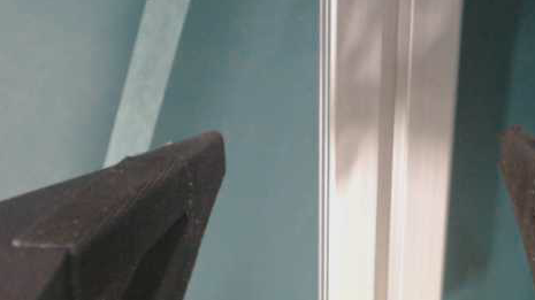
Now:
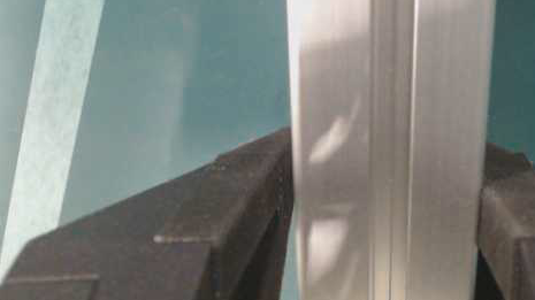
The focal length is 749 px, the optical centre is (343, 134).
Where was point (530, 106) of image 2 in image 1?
[497, 100]
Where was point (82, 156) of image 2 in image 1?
[160, 131]
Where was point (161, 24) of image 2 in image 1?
[226, 33]
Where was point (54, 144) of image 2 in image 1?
[140, 121]
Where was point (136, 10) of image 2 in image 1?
[208, 22]
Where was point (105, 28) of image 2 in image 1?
[184, 34]
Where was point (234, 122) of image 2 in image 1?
[275, 107]
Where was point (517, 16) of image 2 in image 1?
[487, 32]
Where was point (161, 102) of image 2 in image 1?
[222, 91]
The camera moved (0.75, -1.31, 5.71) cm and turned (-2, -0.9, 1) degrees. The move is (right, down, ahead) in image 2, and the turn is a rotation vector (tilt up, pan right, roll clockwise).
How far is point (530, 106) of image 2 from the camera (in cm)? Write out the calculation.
Match in image 1: (497, 100)
Lens distortion: small
Corrected for the turn = (497, 100) rotated by (2, 0.9, -1) degrees = (509, 71)
Shift in y = 71 - 106 = -35 px
Pixels from centre = 71 - 134 = -63 px
Depth = (focal length * move down - pixels from centre * move ahead) / shift = (749 * (-1.31) - (-63) * 5.71) / (-35) = (-981.19 - (-359.73)) / (-35) = -621.46 / (-35) = 17.8 cm
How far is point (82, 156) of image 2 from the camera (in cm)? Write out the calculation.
Match in image 1: (160, 131)
Lens distortion: small
Corrected for the turn = (160, 131) rotated by (2, 0.9, -1) degrees = (172, 108)
Shift in x = 172 - 82 = 90 px
Pixels from centre = 172 - 343 = -171 px
Depth = (focal length * move right - pixels from centre * move ahead) / shift = (749 * 0.75 - (-171) * 5.71) / 90 = (561.75 - (-976.41)) / 90 = 1538.16 / 90 = 17.1 cm
